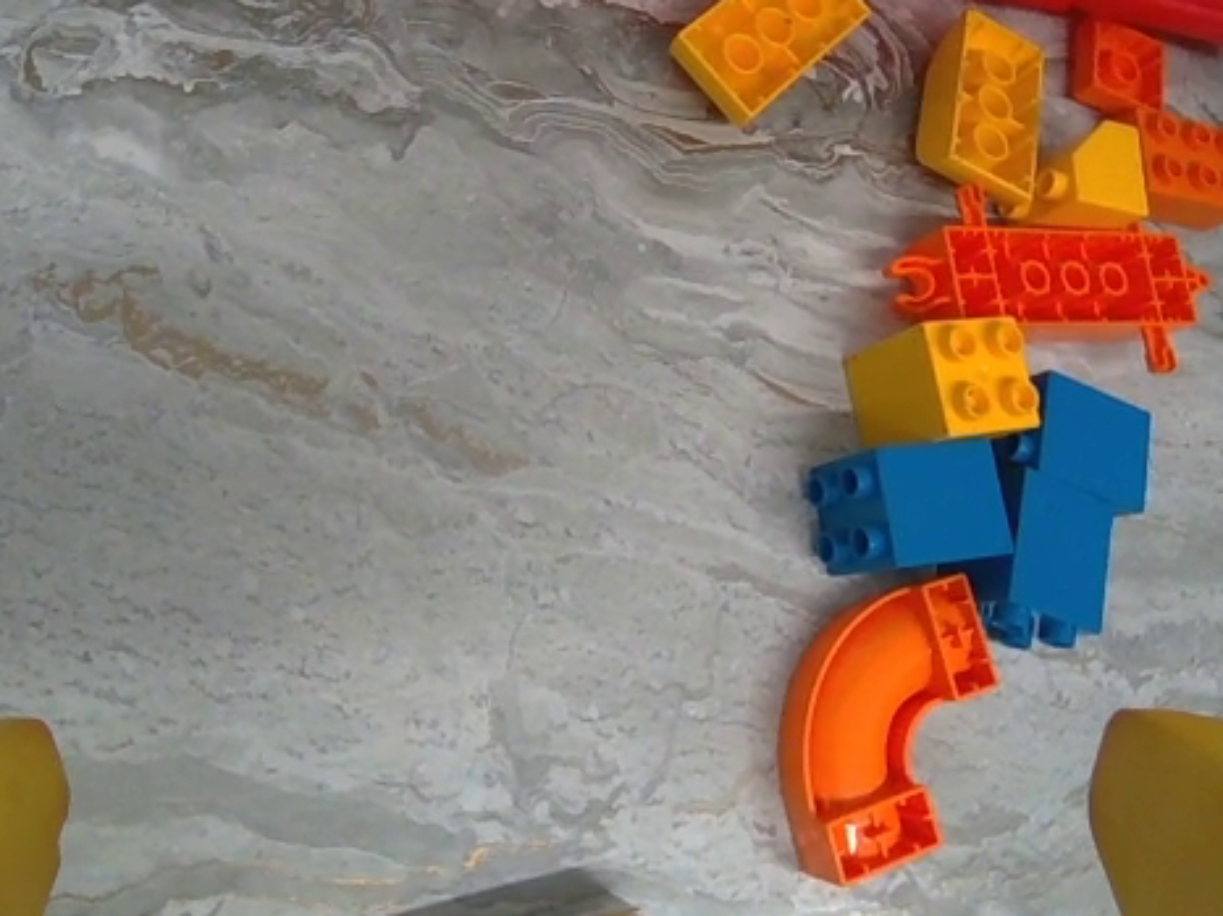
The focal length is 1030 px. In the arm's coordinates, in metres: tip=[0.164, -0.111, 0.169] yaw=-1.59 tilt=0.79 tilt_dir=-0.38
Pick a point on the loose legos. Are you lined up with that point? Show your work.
Loose legos: at (1006, 416)
Spot straight below the gripper: (341, 722)
Gap right in the picture ≈ 0.167 m
Gap up in the picture ≈ 0.078 m
Picture right, in the arm's axes = (cos(yaw), sin(yaw)) = (cos(-1.59), sin(-1.59)) = (-0.019, -1.000)
Picture up, in the arm's axes = (-sin(yaw), cos(yaw)) = (1.000, -0.019)
Move = gap right × picture right + gap up × picture up = 0.167 × (-0.019, -1.000) + 0.078 × (1.000, -0.019) = (0.075, -0.168) m
New position = tip + move = (0.164, -0.111) + (0.075, -0.168) = (0.239, -0.279) m
Distance to move = √(0.075² + (-0.168)²) = 0.184 m
Lined up (within 0.02 m)? 0.184 ≥ 0.02, so no
